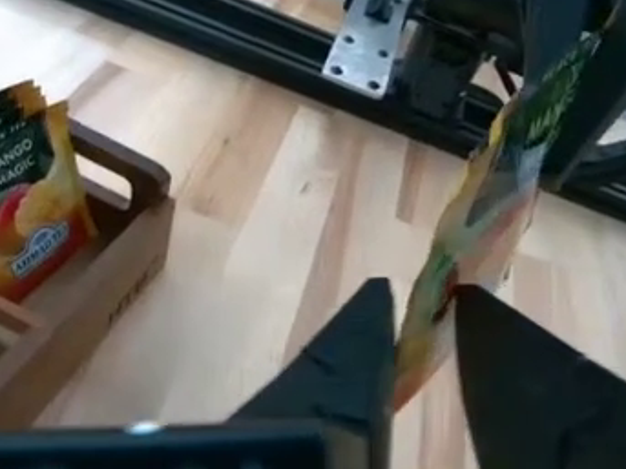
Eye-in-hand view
<question>Which is the closer of the two, the wooden compartment box at x=90, y=281 or the spot at pixel x=280, y=229?</question>
<answer>I'd say the wooden compartment box at x=90, y=281.</answer>
<question>how far away is the spot at pixel x=521, y=411 from the camera in this shot</question>
<answer>Estimated at 71 millimeters.</answer>
<question>Which has more distance from the camera: the spot at pixel x=504, y=86 or the spot at pixel x=459, y=267?</question>
<answer>The spot at pixel x=504, y=86.</answer>
<question>Quick one: depth of the spot at pixel x=296, y=73?</question>
<answer>I'd say 442 millimeters.</answer>
<question>How far back from the lens is the spot at pixel x=573, y=338?</question>
<answer>Estimated at 359 millimeters.</answer>
<question>How far is the spot at pixel x=70, y=130 from me, looking through this camera?</question>
<answer>I'd estimate 267 millimeters.</answer>
<question>Length of the straight line joining the wooden compartment box at x=90, y=281 and the spot at pixel x=504, y=86?</question>
<answer>Approximately 409 millimeters.</answer>
<question>How far is the spot at pixel x=70, y=130 away from the spot at pixel x=296, y=73?</question>
<answer>roughly 212 millimeters</answer>
